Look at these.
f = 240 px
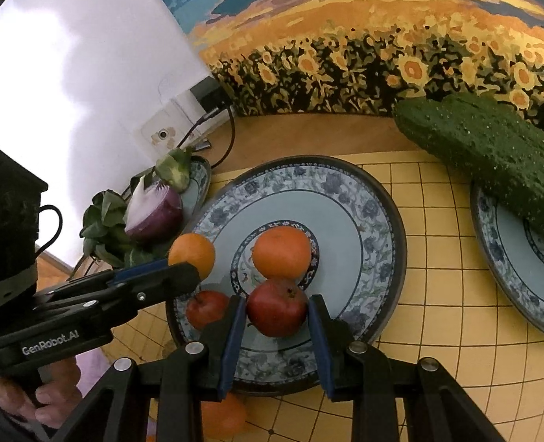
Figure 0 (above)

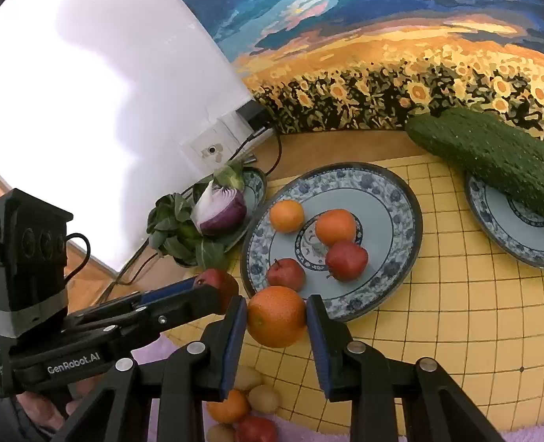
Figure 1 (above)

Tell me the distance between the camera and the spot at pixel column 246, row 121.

Approximately 35.6 centimetres

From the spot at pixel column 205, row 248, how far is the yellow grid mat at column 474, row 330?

Approximately 26.9 centimetres

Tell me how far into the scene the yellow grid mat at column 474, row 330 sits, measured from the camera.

Approximately 10.7 centimetres

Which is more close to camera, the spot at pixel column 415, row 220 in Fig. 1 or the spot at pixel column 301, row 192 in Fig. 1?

The spot at pixel column 415, row 220 in Fig. 1

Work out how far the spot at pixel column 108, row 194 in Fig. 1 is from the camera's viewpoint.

Approximately 39.8 centimetres

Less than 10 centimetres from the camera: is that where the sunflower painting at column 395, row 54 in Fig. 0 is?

Nope

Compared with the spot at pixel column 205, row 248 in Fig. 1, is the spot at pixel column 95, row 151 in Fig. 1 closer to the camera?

Nope

